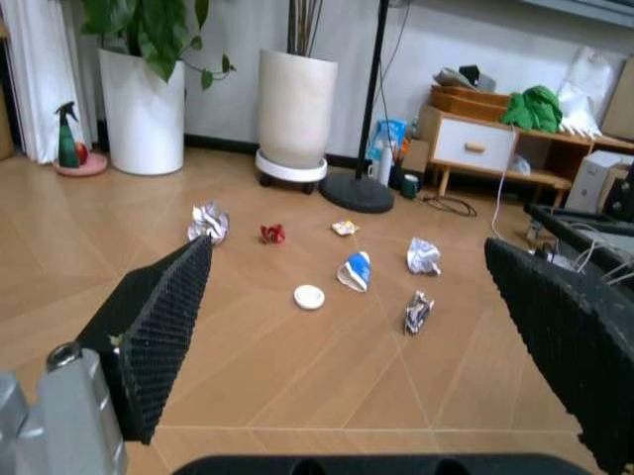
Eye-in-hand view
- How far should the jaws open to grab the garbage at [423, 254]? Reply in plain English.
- Best guess: 0.12 m.
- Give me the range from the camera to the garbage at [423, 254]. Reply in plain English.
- I'd say 1.22 m.
